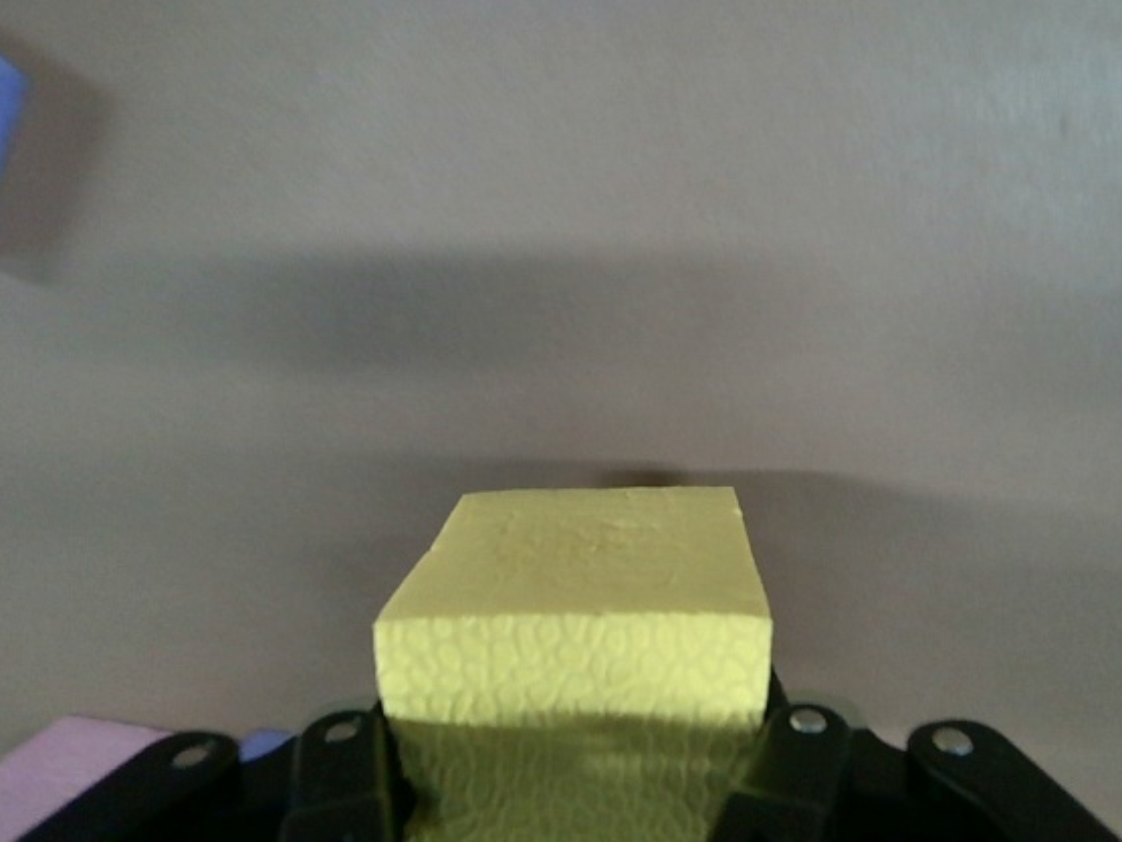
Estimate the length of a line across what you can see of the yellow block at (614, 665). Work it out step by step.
Real span ~ 5.6 cm
Endpoints: (378, 665), (769, 665)
Apparent span = 769 - 378 = 391 px
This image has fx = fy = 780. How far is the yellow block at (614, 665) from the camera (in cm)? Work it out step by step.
Distance from the camera = focal length * real span / apparent span = 780 * 5.6 / 391 = 11.2 cm
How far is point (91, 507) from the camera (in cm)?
23.3
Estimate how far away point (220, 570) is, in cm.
23.0
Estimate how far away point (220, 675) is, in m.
0.237
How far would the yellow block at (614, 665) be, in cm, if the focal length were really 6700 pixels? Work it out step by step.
Distance from the camera = focal length * real span / apparent span = 6700 * 5.6 / 391 = 96.0 cm
